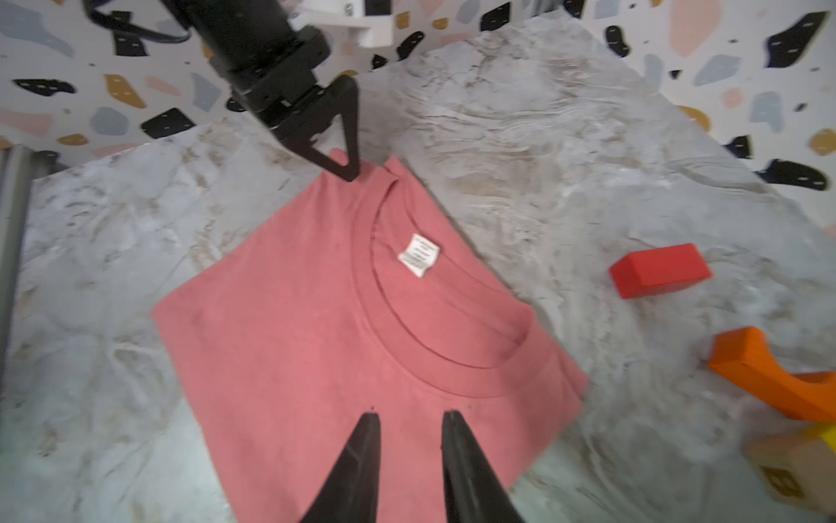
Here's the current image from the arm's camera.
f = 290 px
Are my fingertips within 0.2 metres of the orange curved block near <744, 342>? Return a boolean.

False

What about the red block near <657, 271>, within 0.5 metres of the jaw tips? Return a boolean.

True

How far does the pink t-shirt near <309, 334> sit from the gripper fingertips? A rough figure will do.

0.16 metres in a straight line.

